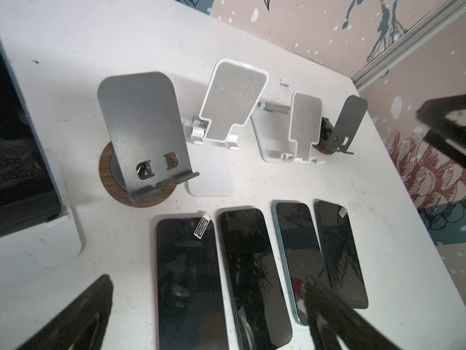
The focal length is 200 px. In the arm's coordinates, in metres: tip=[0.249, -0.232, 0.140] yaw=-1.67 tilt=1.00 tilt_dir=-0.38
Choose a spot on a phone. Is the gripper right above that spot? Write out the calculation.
Phone: at (264, 331)
Going straight down, the gripper lands at: (153, 282)
Error right in the picture ≈ 0.127 m
Error up in the picture ≈ -0.047 m
Picture right, in the arm's axes = (cos(yaw), sin(yaw)) = (cos(-1.67), sin(-1.67)) = (-0.099, -0.995)
Picture up, in the arm's axes = (-sin(yaw), cos(yaw)) = (0.995, -0.099)
Move = error right × picture right + error up × picture up = 0.127 × (-0.099, -0.995) + (-0.047) × (0.995, -0.099) = (-0.059, -0.122) m
Goal = tip + move = (0.249, -0.232) + (-0.059, -0.122) = (0.190, -0.354) m
Length of the move = √((-0.059)² + (-0.122)²) = 0.136 m
Lined up (within 0.02 m)? 0.136 ≥ 0.02, so no
